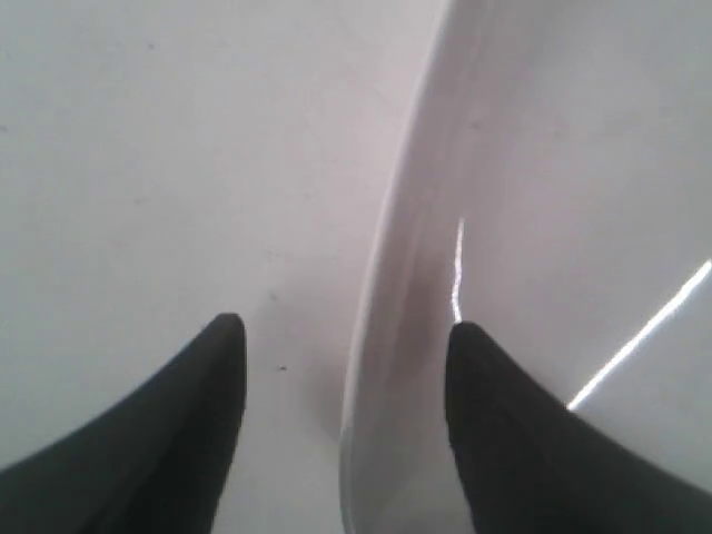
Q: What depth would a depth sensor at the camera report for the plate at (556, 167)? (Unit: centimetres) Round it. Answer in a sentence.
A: It's roughly 14 centimetres from the lens.
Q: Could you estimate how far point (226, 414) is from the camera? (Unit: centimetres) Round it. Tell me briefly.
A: 9 centimetres or so.
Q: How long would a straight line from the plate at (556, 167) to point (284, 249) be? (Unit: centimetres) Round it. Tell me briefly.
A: 7 centimetres or so.
